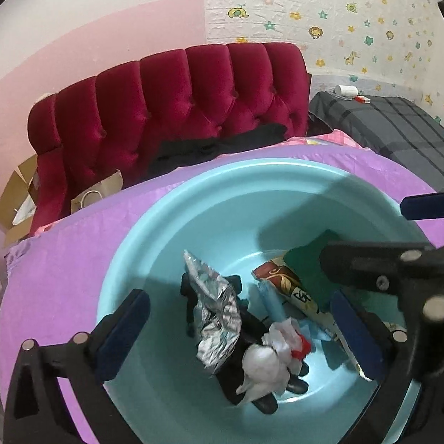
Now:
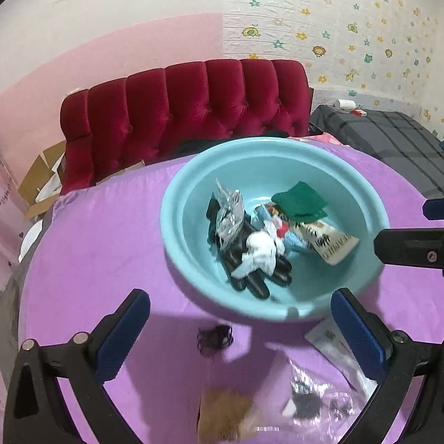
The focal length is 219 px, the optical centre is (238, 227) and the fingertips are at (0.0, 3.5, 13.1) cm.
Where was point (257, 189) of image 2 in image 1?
[255, 240]
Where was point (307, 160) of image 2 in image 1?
[321, 191]
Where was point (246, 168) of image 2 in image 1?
[237, 211]
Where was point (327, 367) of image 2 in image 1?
out of view
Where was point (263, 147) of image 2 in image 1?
[260, 176]
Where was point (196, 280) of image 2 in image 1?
out of view
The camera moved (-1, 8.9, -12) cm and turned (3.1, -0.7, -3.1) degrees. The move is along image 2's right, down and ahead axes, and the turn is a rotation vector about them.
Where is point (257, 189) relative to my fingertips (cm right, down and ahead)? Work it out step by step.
In image 1: (255, 240)
Lens distortion: small
With the camera's turn undone = (255, 240) rotated by (-3.1, 0.7, 3.1) degrees = (257, 253)
Shift in y = 253 - 189 = 64 px
Pixels from centre = 253 - 227 = 26 px
Depth = (focal length × move down - pixels from centre × move ahead) / shift = (219 × 8.9 - 26 × (-12)) / 64 = (1949.1 - (-312)) / 64 = 2261.1 / 64 = 35.3 cm
Right of the camera = (x - centre x) × depth / focal length = (257 - 238) × 35.3 / 219 = 3.1 cm
Down from the camera = (y - centre y) × depth / focal length = (189 - 227) × 35.3 / 219 = -6.1 cm
Offset = (right, down, depth) - fingertips = (3.1, -6.1, 35.3) - (0.0, 3.5, 13.1) = (3.1, -9.6, 22.2) cm
Between the fingers? no
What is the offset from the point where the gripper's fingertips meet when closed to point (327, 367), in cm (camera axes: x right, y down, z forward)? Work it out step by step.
In image 1: out of view, so can't triangulate
Estimated depth ≈ 20.5 cm
Right of the camera ≈ 10.6 cm
Down from the camera ≈ 16.6 cm
Offset = (right, down, depth) - fingertips = (10.6, 16.6, 20.5) - (0.0, 3.5, 13.1) = (10.6, 13.1, 7.4) cm
Between the fingers? no
